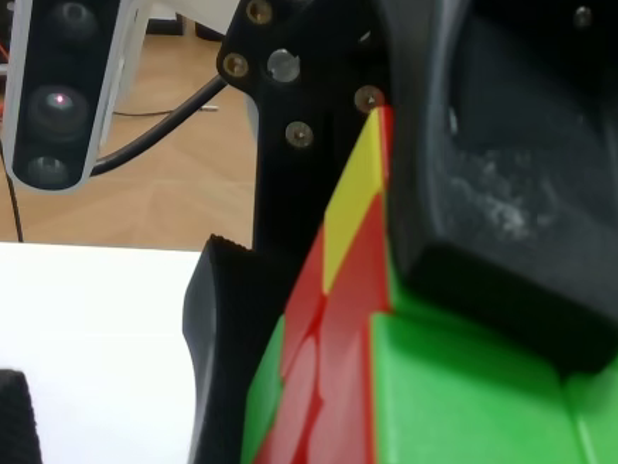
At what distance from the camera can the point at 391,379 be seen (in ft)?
0.223

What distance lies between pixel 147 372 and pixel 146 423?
47 millimetres

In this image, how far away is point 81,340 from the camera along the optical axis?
62.4cm

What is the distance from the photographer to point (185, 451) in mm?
540

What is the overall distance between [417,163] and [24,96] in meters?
0.115

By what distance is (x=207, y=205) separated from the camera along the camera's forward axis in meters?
2.091

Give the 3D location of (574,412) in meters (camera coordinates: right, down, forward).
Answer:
(0.022, 0.015, 0.072)

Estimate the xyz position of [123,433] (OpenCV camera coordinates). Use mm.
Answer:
(-115, 126, 551)

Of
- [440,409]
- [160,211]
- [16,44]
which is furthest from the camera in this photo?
[160,211]

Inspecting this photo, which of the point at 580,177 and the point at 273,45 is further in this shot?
the point at 273,45

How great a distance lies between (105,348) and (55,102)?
468 mm

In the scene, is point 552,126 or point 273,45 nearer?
point 552,126

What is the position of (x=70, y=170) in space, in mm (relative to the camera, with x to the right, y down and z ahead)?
(-50, -13, 184)

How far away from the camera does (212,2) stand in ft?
0.570

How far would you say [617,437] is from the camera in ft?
0.232

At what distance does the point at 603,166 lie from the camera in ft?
0.281

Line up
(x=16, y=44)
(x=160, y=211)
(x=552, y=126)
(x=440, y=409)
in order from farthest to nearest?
(x=160, y=211), (x=16, y=44), (x=552, y=126), (x=440, y=409)

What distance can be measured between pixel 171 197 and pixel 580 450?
207.9cm

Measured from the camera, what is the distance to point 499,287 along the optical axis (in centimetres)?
7.2

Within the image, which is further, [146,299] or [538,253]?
[146,299]

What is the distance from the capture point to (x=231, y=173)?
223.0cm

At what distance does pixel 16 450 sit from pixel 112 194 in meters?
2.048
